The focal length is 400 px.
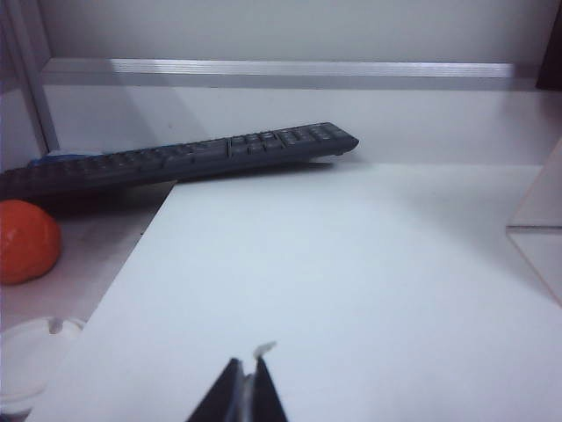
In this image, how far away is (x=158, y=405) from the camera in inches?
8.19

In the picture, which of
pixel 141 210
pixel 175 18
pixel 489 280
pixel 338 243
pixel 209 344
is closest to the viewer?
pixel 209 344

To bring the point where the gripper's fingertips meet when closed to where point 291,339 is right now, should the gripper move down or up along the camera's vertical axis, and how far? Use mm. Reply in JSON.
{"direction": "down", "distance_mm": 41}

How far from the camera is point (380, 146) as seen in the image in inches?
22.72

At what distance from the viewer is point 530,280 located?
0.303 metres

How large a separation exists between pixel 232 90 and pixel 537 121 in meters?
0.425

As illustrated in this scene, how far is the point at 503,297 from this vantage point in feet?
0.934

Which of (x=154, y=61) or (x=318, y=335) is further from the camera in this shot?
(x=154, y=61)

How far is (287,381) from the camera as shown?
221 millimetres

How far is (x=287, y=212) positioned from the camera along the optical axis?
1.291 feet

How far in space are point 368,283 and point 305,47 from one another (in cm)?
37.6

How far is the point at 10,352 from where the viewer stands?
258 millimetres

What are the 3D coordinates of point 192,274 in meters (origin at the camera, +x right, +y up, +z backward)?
(-0.073, -0.048, -0.304)

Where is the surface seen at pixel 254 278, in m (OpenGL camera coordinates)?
(-0.026, -0.050, -0.301)

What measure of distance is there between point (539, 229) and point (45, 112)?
2.016 ft

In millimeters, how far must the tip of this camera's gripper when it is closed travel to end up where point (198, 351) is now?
158

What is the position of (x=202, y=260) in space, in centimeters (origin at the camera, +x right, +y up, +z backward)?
(-6.9, -3.9, -32.0)

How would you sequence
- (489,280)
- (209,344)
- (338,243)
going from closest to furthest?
(209,344) < (489,280) < (338,243)

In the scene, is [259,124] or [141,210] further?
[259,124]

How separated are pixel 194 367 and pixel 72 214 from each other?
0.291 meters

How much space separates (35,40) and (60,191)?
0.246 metres

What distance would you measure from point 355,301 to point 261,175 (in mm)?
235

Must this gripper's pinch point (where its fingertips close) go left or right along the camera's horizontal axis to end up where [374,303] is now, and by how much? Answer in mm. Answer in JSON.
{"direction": "right", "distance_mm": 69}

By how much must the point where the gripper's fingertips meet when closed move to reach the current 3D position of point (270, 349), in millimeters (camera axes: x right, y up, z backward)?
(-1, -45, -146)

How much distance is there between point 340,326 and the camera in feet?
0.846

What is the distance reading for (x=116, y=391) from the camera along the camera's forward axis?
21.5 cm

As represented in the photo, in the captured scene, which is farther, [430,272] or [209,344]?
[430,272]
